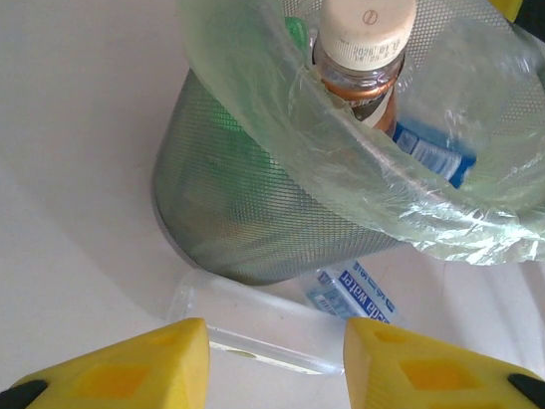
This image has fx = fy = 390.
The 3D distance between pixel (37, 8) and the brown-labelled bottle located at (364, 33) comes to 442 mm.
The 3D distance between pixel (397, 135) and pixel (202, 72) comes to 133 mm.
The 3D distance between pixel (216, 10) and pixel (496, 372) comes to 165 mm.
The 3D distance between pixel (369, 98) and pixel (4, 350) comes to 325 mm.
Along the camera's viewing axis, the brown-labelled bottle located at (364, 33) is 126 mm out.
